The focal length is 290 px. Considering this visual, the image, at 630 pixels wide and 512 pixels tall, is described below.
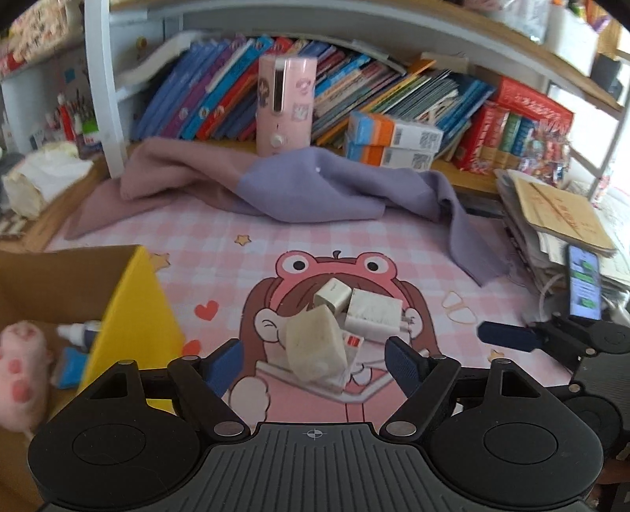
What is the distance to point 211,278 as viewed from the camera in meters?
0.309

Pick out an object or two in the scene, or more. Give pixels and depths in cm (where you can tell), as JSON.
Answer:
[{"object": "pink plush", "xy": [20, 366]}, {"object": "pink mat", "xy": [394, 244], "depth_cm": 37.7}, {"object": "small bottle", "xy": [79, 329], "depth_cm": 20.6}, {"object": "yellow box", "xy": [134, 315], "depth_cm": 15.7}]

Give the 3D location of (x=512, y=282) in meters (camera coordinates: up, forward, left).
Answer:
(-0.015, 0.352, -0.279)

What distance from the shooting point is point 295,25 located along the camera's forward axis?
440 millimetres

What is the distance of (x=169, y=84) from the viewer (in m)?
0.393

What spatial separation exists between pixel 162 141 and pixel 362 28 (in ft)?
1.453

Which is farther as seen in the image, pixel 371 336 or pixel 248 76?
pixel 248 76

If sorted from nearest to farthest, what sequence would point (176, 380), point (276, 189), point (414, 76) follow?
point (176, 380)
point (276, 189)
point (414, 76)

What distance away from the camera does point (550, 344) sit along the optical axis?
0.511ft

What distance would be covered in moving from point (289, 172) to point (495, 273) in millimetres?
307

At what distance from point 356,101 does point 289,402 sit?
44.9cm

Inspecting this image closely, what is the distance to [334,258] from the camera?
13.70 inches

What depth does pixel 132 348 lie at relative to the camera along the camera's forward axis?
152 mm

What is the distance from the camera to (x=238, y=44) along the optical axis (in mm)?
353

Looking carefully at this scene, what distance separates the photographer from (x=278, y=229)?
1.233 feet

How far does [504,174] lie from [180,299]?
0.562 meters

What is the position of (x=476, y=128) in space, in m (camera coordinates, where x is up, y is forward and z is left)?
(0.261, 0.432, -0.292)

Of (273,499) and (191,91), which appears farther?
(191,91)
